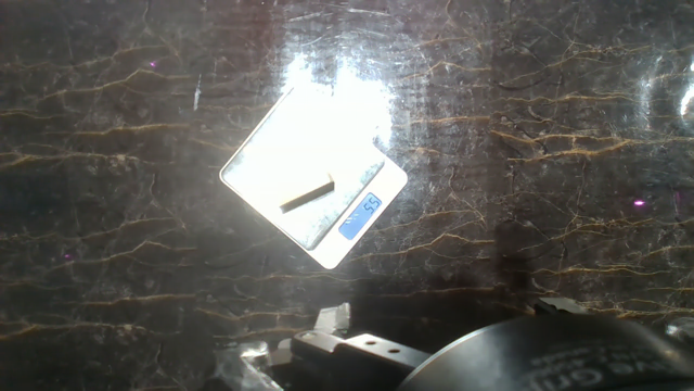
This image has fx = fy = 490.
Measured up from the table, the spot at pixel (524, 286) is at 0 inches.
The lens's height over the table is 17 inches.
